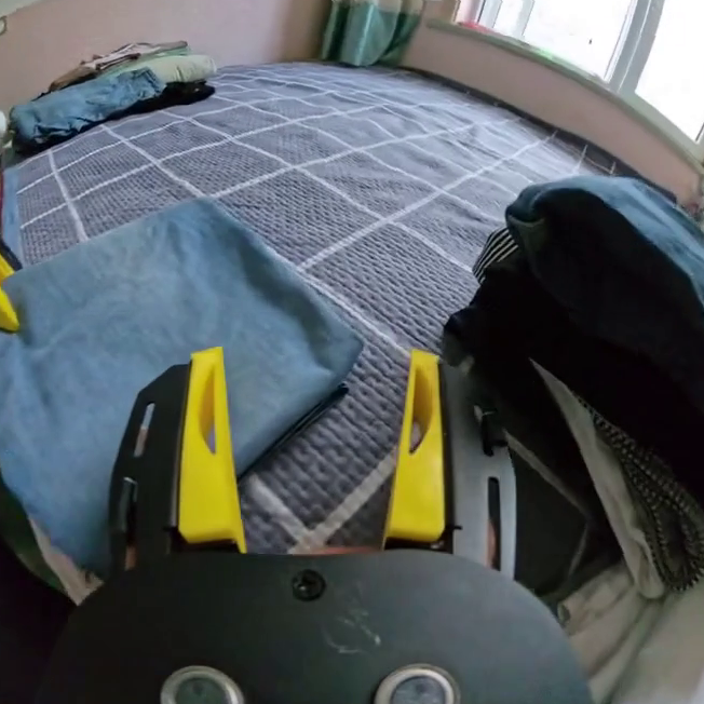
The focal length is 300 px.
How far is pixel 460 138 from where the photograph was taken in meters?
0.700

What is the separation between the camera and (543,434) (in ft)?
0.780

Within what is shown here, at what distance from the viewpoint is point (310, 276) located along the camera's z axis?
30.0 cm

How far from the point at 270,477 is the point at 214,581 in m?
0.160

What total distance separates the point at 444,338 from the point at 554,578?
0.781 ft

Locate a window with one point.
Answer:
(608,11)

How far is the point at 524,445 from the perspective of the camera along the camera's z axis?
0.234 metres

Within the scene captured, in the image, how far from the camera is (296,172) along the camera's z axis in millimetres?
423

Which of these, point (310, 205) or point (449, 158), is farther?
point (449, 158)

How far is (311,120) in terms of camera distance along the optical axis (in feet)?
1.882

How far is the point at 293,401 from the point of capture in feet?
0.642

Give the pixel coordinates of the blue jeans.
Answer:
(132, 326)

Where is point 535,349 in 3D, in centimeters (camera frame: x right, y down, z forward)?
(12.7, -0.2, 18.9)

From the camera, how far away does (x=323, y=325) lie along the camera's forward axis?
230mm

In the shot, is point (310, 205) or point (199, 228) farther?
point (310, 205)

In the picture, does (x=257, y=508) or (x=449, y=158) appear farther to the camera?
(x=449, y=158)

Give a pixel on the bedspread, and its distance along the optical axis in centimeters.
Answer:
(350,151), 50.2 centimeters

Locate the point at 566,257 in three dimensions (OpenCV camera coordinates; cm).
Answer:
(10.8, -4.7, 12.7)

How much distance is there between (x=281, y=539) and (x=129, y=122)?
93.8cm

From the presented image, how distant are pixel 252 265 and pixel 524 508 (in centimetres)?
31.0
